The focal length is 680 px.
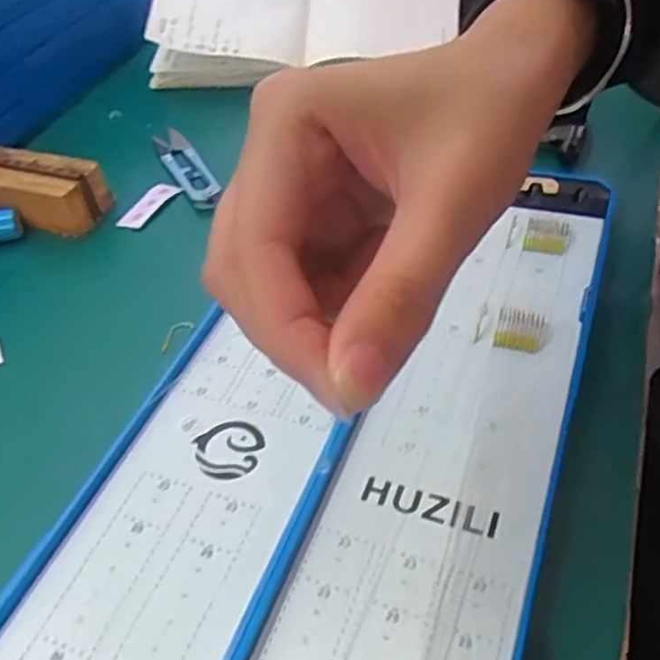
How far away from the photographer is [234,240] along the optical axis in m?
0.160

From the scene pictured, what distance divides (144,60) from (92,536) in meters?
0.462

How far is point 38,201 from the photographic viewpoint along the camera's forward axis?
1.331ft

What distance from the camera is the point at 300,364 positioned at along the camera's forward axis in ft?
0.486

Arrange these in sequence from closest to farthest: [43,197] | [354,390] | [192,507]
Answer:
[354,390]
[192,507]
[43,197]

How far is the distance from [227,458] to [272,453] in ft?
0.063

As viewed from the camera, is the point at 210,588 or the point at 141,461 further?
the point at 141,461

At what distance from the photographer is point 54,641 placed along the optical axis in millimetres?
239

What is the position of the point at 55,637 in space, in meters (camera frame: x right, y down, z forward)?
(-0.096, 0.108, 0.240)

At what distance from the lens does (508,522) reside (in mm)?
252

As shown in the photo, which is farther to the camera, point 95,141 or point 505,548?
point 95,141

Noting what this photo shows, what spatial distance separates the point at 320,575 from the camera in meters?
0.247

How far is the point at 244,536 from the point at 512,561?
100mm

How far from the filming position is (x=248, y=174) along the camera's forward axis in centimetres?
16.2

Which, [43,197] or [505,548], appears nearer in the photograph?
[505,548]

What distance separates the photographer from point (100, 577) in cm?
25.5

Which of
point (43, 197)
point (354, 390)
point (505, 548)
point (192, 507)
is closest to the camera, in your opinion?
point (354, 390)

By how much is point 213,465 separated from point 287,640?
8.1 cm

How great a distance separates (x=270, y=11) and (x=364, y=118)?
0.419 metres

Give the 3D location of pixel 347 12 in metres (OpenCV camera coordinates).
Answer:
(0.013, -0.247, 0.535)

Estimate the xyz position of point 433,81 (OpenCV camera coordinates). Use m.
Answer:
(0.027, -0.064, 0.175)

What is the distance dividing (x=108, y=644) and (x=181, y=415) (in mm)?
98

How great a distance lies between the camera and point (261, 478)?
279 mm
